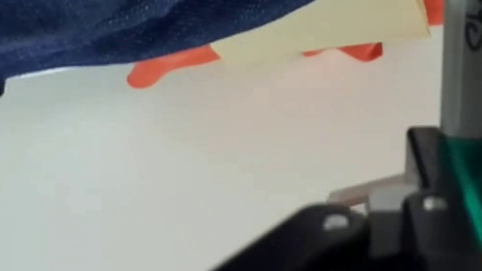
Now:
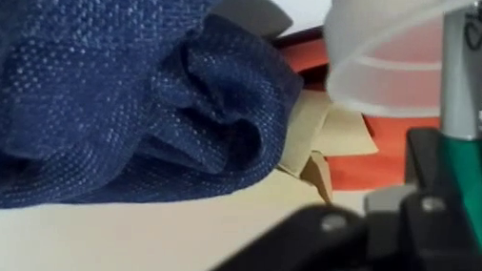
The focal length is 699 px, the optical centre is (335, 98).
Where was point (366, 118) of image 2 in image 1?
out of view
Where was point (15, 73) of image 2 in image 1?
out of view
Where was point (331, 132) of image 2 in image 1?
out of view
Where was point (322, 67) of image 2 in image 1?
out of view
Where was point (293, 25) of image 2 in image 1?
out of view
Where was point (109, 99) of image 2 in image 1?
out of view
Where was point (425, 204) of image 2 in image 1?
on the gripper
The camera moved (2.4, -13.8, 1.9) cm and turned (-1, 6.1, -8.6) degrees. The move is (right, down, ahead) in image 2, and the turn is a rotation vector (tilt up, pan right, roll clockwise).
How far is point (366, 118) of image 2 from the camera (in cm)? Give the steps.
Same point in image 1: out of view, so can't triangulate
Depth by eye ≈ 44.8 cm
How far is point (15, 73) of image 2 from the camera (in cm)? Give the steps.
Same point in image 1: out of view, so can't triangulate
Depth by eye ≈ 28.1 cm
